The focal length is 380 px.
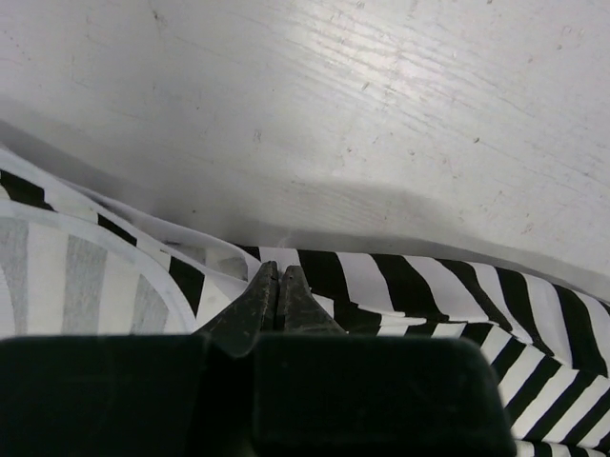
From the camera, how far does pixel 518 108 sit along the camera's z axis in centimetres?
18.7

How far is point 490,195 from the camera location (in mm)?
208

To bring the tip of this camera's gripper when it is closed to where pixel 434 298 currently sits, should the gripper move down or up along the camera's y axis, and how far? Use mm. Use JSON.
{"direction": "down", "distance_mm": 20}

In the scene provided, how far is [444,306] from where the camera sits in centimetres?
20.9

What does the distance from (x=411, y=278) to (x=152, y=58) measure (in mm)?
169

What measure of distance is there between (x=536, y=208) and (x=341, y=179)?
0.385 feet

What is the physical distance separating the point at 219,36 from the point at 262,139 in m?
0.048

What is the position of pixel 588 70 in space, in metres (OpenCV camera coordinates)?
(0.142, -0.079, 0.181)

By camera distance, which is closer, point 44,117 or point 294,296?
point 294,296

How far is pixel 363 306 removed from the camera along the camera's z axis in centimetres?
19.7

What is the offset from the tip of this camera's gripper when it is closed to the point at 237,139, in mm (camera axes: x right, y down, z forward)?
(-24, -62, 32)

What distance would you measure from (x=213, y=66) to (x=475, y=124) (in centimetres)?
13.1

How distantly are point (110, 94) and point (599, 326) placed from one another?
0.320 meters

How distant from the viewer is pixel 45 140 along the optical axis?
6.83 inches

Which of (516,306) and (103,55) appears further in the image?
(516,306)

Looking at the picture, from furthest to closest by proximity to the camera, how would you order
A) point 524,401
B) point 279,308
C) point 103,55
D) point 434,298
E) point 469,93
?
point 524,401, point 434,298, point 469,93, point 103,55, point 279,308

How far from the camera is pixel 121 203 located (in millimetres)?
189

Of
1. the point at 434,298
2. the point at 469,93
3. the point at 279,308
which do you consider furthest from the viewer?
the point at 434,298

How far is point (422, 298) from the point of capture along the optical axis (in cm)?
20.7

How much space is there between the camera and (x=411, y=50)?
0.558 ft

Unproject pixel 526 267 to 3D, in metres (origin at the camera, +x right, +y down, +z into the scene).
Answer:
(0.144, 0.022, 0.233)

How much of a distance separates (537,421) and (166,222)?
0.323 meters

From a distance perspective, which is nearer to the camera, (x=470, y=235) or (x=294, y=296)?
(x=294, y=296)

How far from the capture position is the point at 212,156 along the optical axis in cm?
18.4

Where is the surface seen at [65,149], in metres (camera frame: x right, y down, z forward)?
(-0.110, -0.040, 0.176)

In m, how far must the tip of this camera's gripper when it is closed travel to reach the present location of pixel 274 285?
0.030

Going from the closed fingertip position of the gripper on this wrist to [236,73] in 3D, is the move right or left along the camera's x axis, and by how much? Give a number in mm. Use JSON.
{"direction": "left", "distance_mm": 22}
